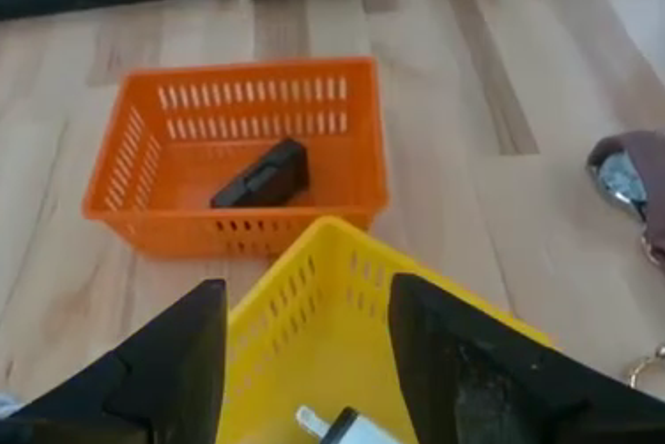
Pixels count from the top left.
Was the camera aimed too far right to have the orange tray near (200, 117) centred? Format: JSON -> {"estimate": "yes"}
Would you be wrong to say the orange tray near (200, 117) is in neither the centre nor the left of the picture? Format: JSON -> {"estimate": "yes"}
